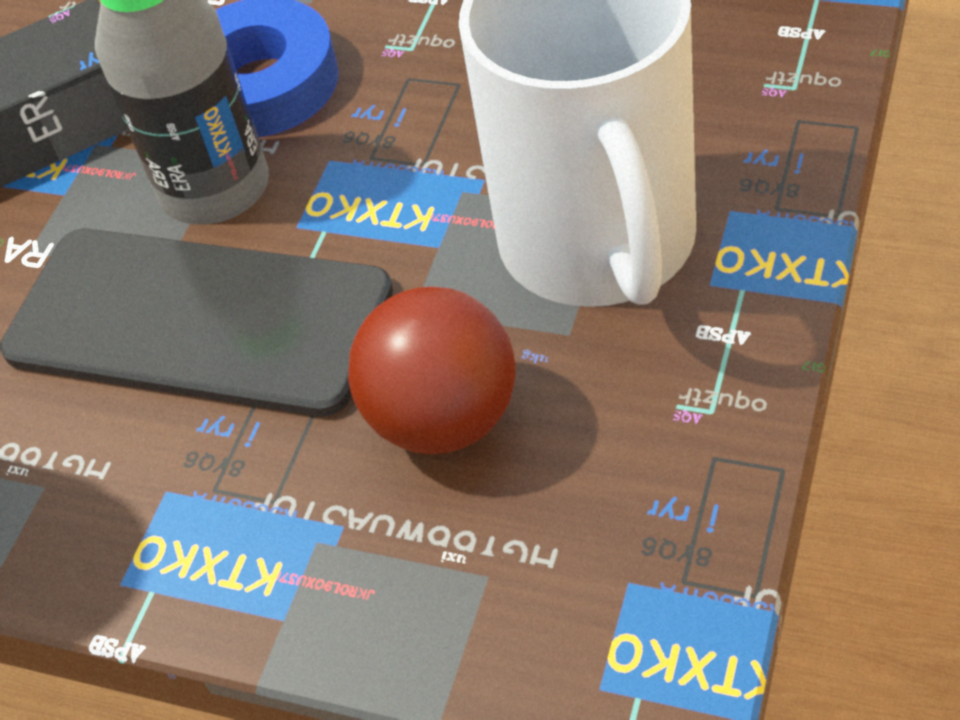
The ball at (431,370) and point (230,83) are 6.4 inches apart.
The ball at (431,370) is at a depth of 19.2 inches.
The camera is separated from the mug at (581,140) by 19.5 inches.
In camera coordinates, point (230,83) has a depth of 22.8 inches.
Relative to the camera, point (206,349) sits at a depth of 22.1 inches.
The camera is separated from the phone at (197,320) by 22.5 inches.
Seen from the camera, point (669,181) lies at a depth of 20.8 inches.
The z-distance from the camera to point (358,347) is 19.8 inches.
